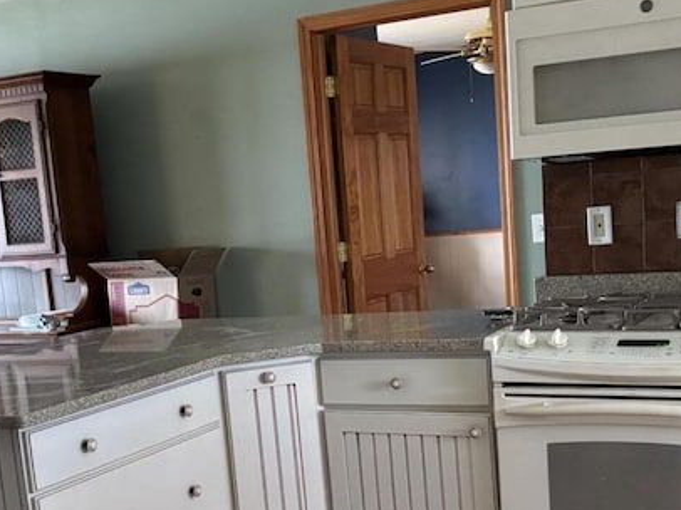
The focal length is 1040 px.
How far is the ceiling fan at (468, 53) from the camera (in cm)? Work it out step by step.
Edges: (420, 67), (491, 23)
True size: about 42.3 cm
Size in pixels = sqrt((491 - 420)^2 + (67 - 23)^2) = 84 px
Distance from the camera = focal length * true size / size in pixels = 1040 * 42.3 / 84 = 523.7 cm
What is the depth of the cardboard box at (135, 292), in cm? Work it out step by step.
Edges: (91, 264), (179, 319)
True size: about 39.0 cm
Size in pixels = sqrt((179 - 91)^2 + (319 - 264)^2) = 104 px
Distance from the camera = focal length * true size / size in pixels = 1040 * 39.0 / 104 = 390.0 cm
